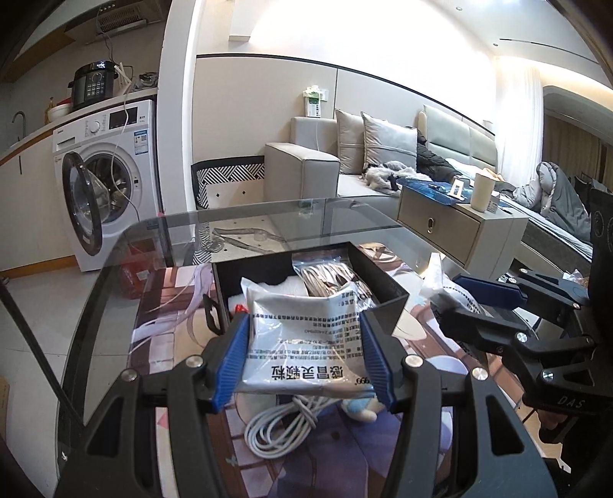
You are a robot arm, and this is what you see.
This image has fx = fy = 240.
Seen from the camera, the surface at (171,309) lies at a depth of 10.7 in.
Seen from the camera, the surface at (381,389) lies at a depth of 3.0 in.
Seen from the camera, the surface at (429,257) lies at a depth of 17.4 in.
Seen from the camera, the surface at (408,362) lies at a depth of 2.9 in.
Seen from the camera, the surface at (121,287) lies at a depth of 11.6 in.
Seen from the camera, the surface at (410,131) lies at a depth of 55.7 in.
